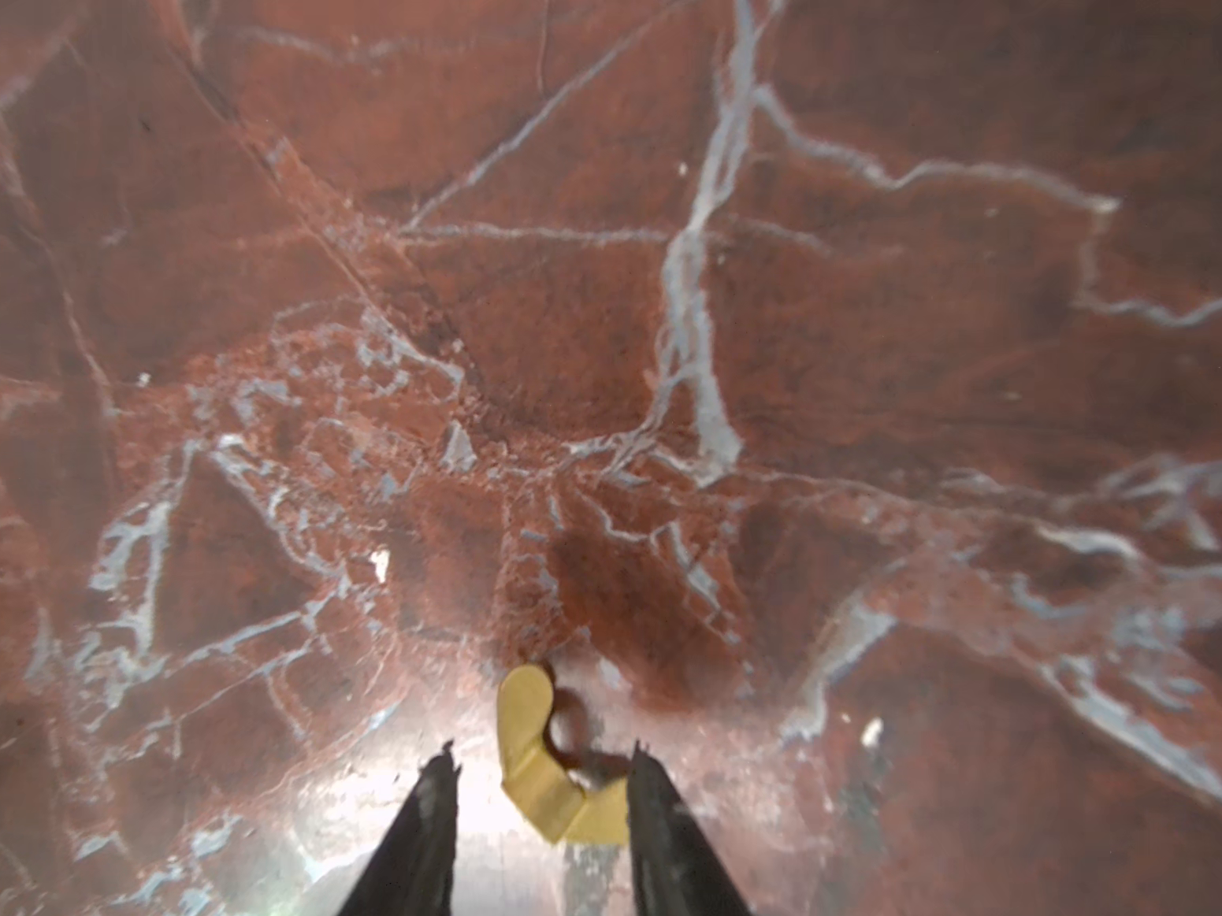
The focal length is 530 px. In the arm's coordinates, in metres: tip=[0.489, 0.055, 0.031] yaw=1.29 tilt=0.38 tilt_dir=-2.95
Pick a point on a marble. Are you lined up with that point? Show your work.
Marble: pixel (731, 356)
Going straight down, the gripper lands at: (538, 746)
Gap right in the image ≈ 0.034 m
Gap up in the image ≈ 0.070 m
Image right, in the arm's axes = (cos(yaw), sin(yaw)) = (cos(1.29), sin(1.29)) = (0.277, 0.961)
Image up, in the arm's axes = (-sin(yaw), cos(yaw)) = (-0.961, 0.277)
Move = gap right × image right + gap up × image up = 0.034 × (0.277, 0.961) + 0.070 × (-0.961, 0.277) = (-0.058, 0.052) m
New position = tip + move = (0.489, 0.055) + (-0.058, 0.052) = (0.431, 0.107) m
Length of the move = √((-0.058)² + 0.052²) = 0.078 m
Lined up (within 0.02 m)? 0.078 ≥ 0.02, so no
